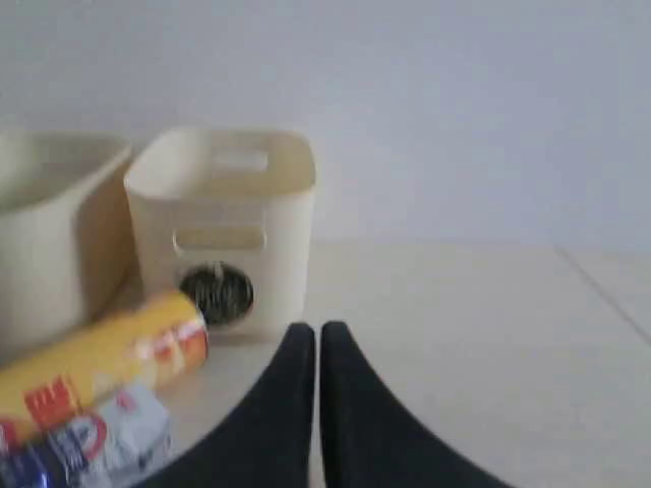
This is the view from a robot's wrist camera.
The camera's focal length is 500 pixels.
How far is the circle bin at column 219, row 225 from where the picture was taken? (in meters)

0.429 m

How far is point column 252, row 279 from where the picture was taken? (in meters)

0.462 m

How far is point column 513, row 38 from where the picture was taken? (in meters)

0.584 m

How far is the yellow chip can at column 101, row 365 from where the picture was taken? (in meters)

0.360 m

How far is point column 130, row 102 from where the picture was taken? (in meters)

0.627 m

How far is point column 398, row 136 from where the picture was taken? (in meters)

0.637 m

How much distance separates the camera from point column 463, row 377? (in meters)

0.450 m

